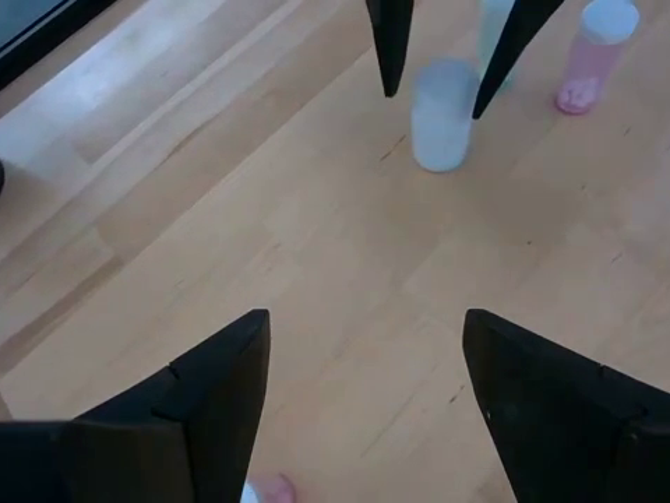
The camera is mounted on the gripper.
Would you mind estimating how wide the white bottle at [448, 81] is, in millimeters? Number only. 32
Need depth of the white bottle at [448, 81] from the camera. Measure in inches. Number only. 9.2
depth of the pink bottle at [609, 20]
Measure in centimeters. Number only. 22.7
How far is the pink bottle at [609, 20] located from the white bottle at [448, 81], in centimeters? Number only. 8.6
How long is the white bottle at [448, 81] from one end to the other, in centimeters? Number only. 6.5
